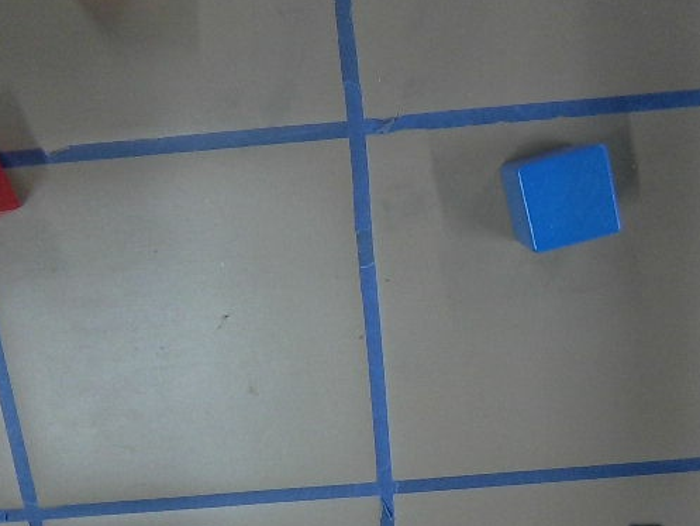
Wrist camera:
What width must the gripper clear to close on the blue block at 561,193 (cm)?
5.8
